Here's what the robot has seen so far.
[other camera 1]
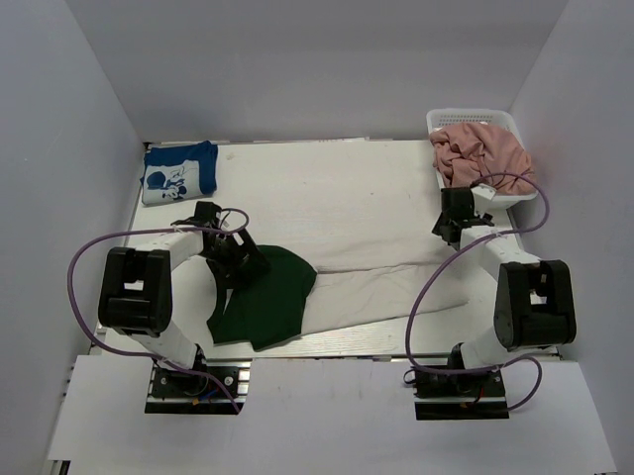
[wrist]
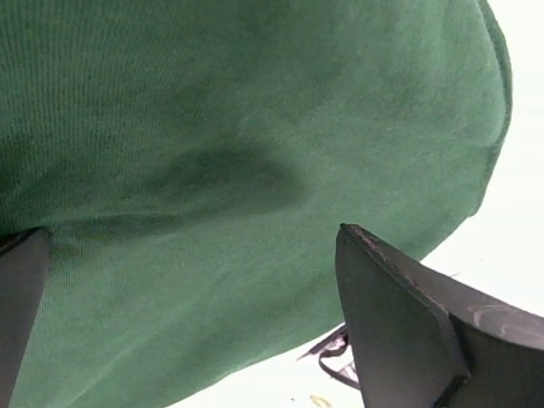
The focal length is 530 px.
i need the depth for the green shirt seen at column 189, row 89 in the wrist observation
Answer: roughly 4.3 inches
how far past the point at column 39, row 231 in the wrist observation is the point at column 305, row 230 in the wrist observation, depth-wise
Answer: roughly 2.4 inches
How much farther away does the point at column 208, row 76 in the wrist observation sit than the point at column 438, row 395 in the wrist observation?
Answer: roughly 0.9 inches
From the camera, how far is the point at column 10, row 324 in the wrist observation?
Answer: roughly 4.8 inches
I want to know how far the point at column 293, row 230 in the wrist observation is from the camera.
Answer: roughly 7.2 inches
